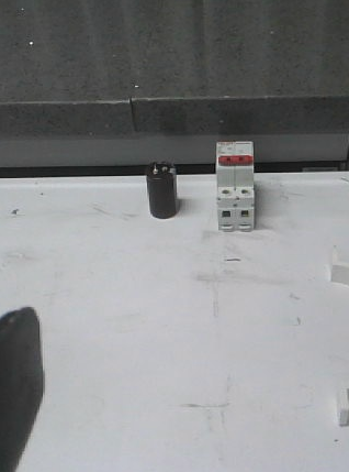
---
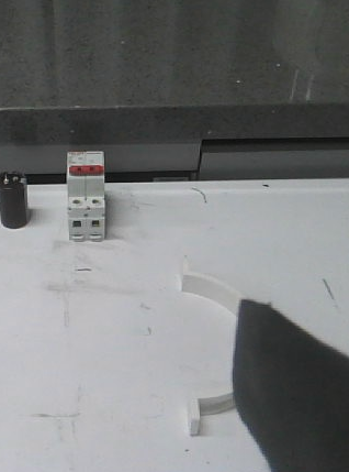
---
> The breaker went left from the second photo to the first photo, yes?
no
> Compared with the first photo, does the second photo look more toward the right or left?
right
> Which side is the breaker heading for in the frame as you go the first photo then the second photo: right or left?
left
